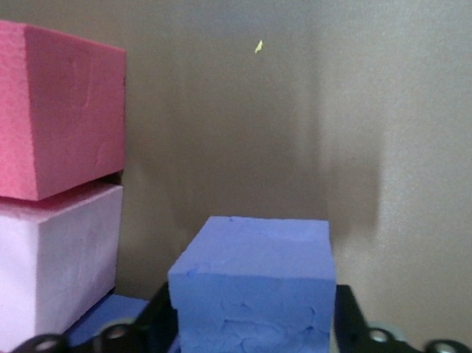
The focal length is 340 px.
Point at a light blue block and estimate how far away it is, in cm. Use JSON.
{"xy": [251, 284], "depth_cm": 12.2}
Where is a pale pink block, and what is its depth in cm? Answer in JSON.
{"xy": [56, 242], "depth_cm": 13.5}
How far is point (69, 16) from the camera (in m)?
0.162
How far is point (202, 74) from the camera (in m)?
0.162
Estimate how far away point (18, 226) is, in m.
0.123
